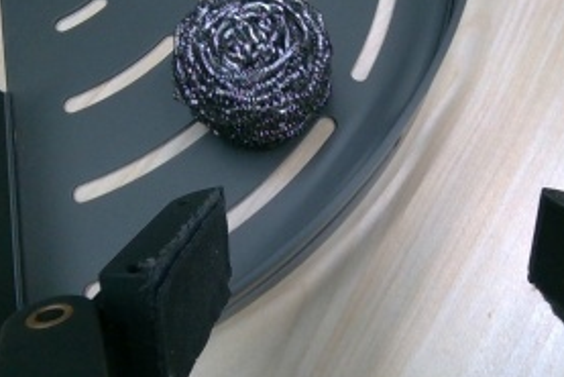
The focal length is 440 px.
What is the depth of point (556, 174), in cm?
18.4
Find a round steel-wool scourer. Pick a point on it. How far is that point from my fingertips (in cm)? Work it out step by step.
Where the fingertips would meet: pixel (379, 217), depth ≈ 11.4 cm
Round steel-wool scourer: pixel (251, 58), depth ≈ 14.9 cm
Forward = object depth - fingertip depth = 14.9 - 11.4 = 3.5 cm
Right of the fingertips ≈ -4.0 cm
Down from the fingertips ≈ -5.1 cm
Straight-line distance = sqrt(forward^2 + right^2 + down^2) = sqrt(3.5^2 + (-4.0)^2 + (-5.1)^2) = 7.4 cm
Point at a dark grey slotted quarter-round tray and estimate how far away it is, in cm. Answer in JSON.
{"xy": [41, 147], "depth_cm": 18.4}
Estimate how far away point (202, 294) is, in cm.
8.3
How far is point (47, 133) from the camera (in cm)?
18.5
